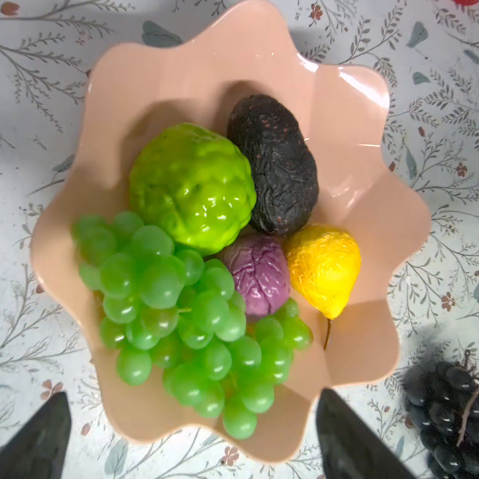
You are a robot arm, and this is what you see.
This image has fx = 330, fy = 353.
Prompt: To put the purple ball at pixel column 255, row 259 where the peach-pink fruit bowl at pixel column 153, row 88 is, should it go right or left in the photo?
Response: left

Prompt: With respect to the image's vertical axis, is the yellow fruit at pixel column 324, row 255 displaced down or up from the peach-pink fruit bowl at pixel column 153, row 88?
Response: down

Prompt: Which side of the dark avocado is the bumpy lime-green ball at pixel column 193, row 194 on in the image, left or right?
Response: left

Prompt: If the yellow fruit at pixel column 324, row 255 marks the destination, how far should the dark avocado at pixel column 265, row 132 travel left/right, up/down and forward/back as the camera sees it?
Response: right: 4.1 cm / down: 7.0 cm / forward: 1.3 cm

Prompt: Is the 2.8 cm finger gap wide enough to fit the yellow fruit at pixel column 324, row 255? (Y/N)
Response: N

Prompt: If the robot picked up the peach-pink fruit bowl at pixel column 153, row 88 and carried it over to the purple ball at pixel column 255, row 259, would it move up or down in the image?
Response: down

